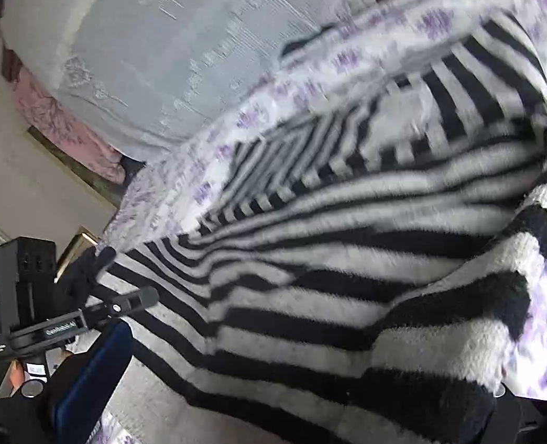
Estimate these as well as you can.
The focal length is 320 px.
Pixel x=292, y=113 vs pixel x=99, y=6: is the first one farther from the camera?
No.
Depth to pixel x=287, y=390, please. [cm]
15.0 cm.
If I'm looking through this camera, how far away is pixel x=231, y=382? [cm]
17.3 cm.
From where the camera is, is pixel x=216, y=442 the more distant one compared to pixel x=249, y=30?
No.
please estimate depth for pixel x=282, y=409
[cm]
14.5 cm.
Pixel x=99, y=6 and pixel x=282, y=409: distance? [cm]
108.8 cm.
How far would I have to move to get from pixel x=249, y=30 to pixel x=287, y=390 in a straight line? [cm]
80.1 cm.
